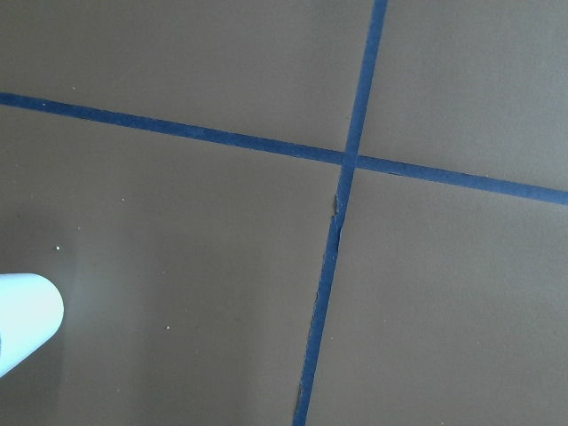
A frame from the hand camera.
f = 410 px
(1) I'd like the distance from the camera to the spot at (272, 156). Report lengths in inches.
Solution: 13 inches
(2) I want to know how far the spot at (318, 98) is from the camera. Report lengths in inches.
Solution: 12 inches
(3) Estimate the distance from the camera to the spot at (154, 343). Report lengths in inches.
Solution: 13 inches
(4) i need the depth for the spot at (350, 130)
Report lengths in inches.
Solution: 12 inches
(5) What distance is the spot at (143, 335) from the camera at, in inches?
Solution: 13 inches
